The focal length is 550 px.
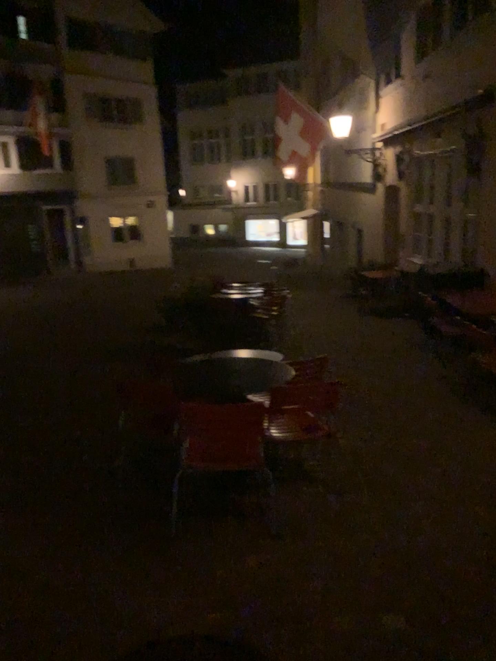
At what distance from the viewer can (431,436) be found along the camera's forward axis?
4.11 meters

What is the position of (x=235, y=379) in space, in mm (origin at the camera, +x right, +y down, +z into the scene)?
(-67, 321, 3154)

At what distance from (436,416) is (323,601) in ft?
8.34

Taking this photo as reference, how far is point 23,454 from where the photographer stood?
3920 mm

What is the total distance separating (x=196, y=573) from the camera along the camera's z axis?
2.55 m

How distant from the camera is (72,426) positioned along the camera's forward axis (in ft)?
14.6

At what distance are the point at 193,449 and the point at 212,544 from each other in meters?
0.49

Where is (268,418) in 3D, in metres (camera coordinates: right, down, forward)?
(0.12, 0.54, 3.16)

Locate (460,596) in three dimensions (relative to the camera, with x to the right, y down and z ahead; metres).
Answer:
(0.91, 1.16, 2.36)

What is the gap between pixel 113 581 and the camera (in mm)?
2494

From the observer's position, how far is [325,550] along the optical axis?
8.94 ft

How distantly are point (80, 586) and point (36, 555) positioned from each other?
14.9 inches

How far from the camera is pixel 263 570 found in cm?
256

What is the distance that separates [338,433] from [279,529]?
1.46 metres

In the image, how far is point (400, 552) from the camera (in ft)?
8.82

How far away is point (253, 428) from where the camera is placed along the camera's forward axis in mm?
2984
